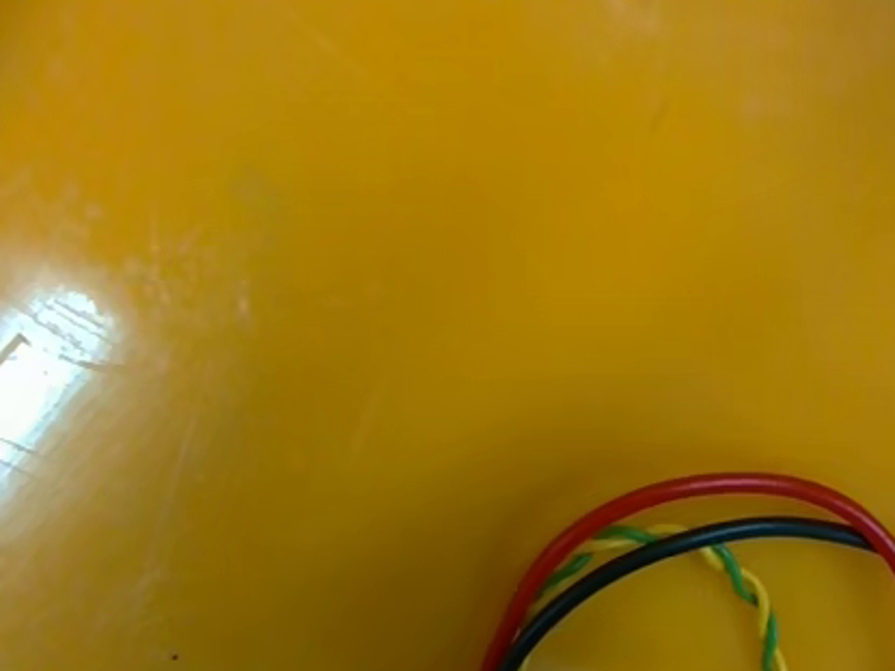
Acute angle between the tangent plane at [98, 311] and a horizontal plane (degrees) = 0 degrees
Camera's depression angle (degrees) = 74 degrees
